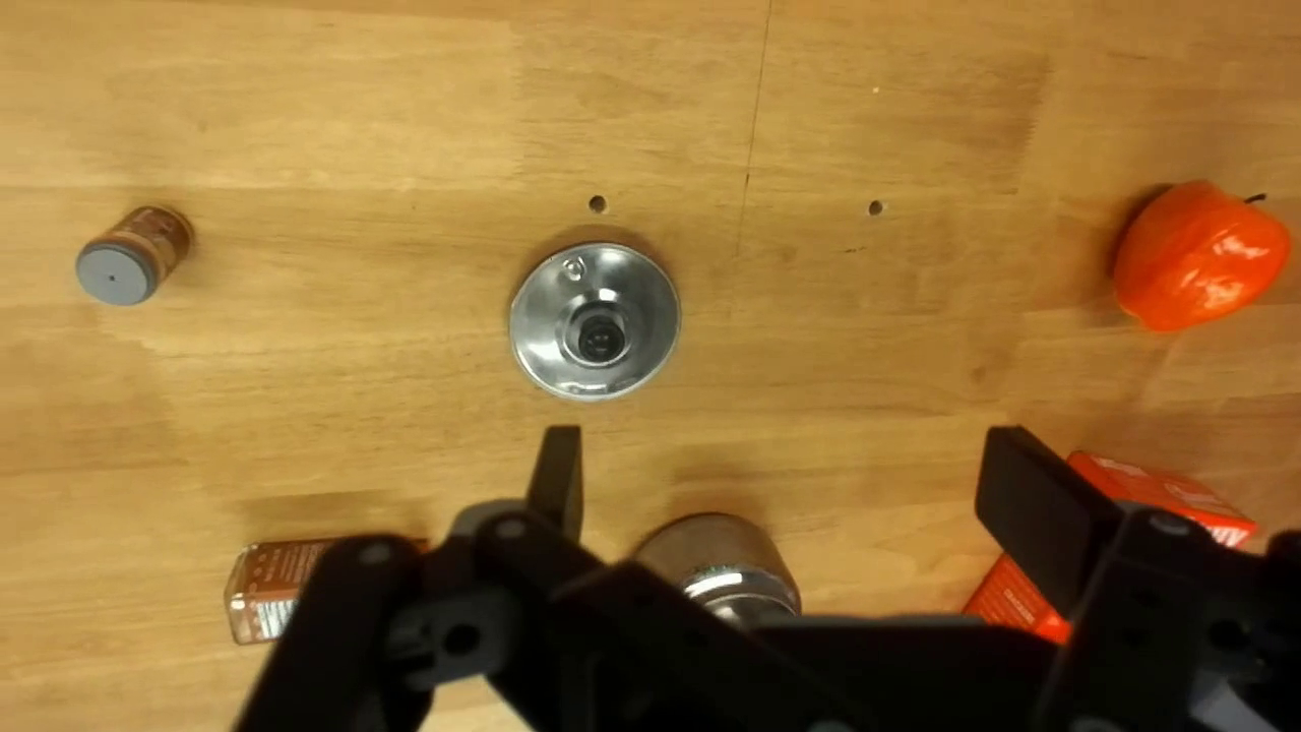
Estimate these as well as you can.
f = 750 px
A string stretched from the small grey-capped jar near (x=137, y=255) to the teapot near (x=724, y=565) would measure 34 centimetres.
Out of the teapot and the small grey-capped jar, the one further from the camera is the teapot.
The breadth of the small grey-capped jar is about 3 centimetres.
